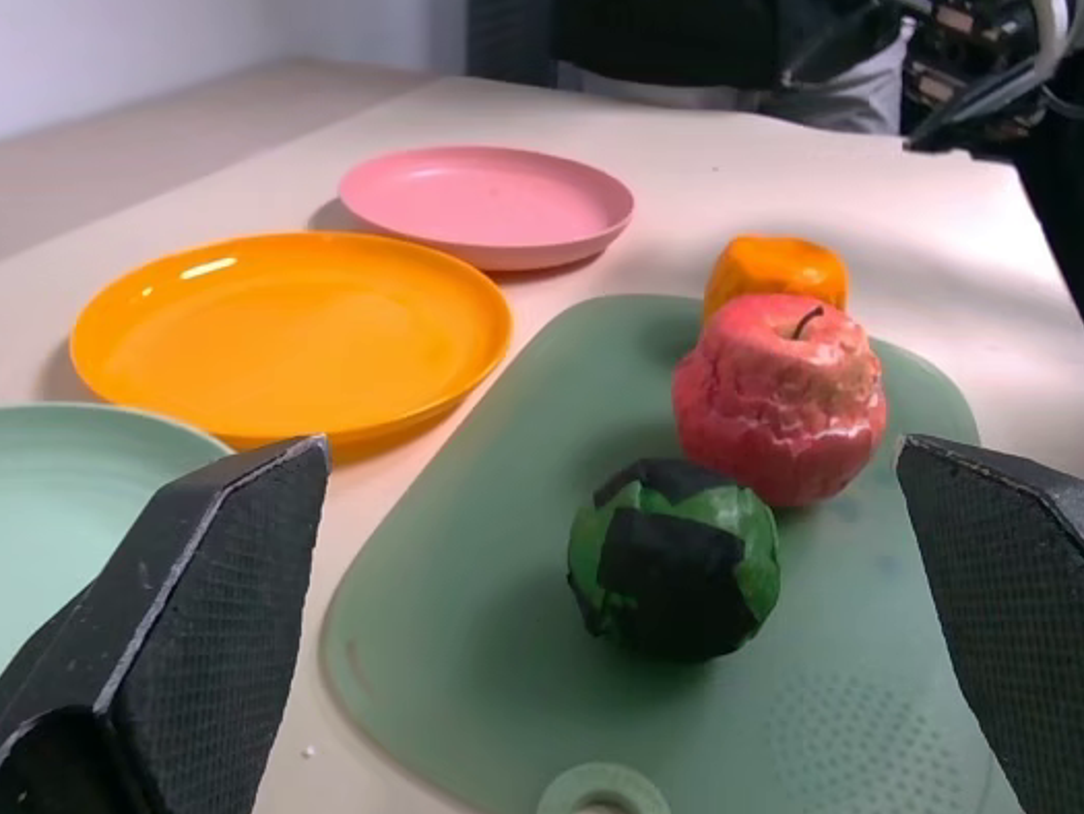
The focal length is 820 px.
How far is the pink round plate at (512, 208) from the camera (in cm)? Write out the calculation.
Physical span ≈ 18.5 cm
Endpoints: (349, 208), (632, 208)
Span in the image = 632 − 349 = 283 px
Distance = focal length × physical span ÷ span in the image = 820 × 18.5 ÷ 283 = 53.6 cm
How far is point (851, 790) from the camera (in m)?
0.211
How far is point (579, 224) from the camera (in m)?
0.542
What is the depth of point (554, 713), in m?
0.226
